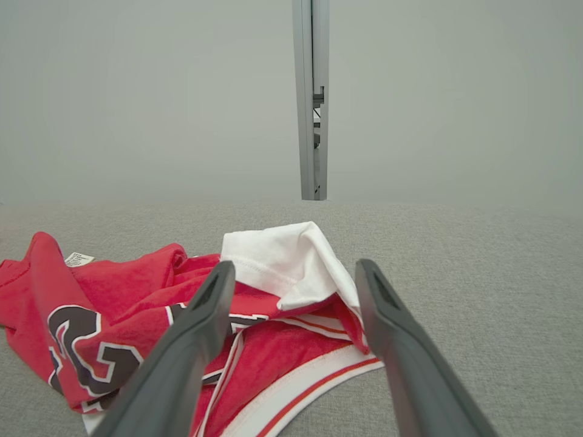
distance the surface at (315,19) to the jersey located at (133,291) ... 18.8 inches
the jersey located at (133,291) camera distance ... 8.5 inches
the surface at (497,255) distance from lens ... 11.5 inches
farther from lens, the surface at (517,278) or the surface at (315,19) ... the surface at (315,19)
